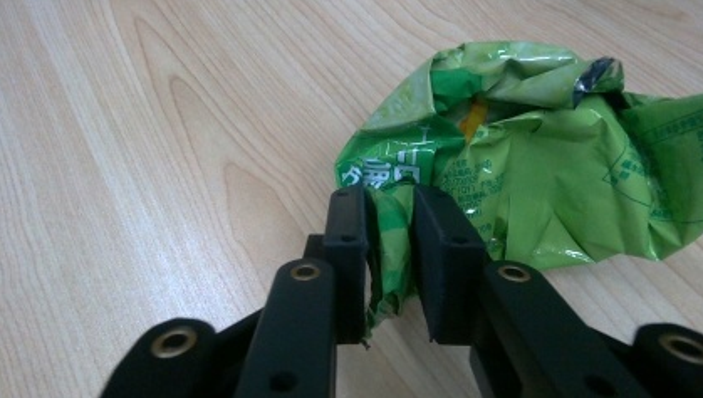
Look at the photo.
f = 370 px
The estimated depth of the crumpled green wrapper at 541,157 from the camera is 10 cm.
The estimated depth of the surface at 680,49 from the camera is 17 cm.
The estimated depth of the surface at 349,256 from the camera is 8 cm.
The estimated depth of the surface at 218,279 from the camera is 13 cm.
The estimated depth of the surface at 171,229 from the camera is 14 cm.
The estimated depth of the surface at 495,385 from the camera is 6 cm.
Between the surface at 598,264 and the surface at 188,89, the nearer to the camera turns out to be the surface at 598,264.
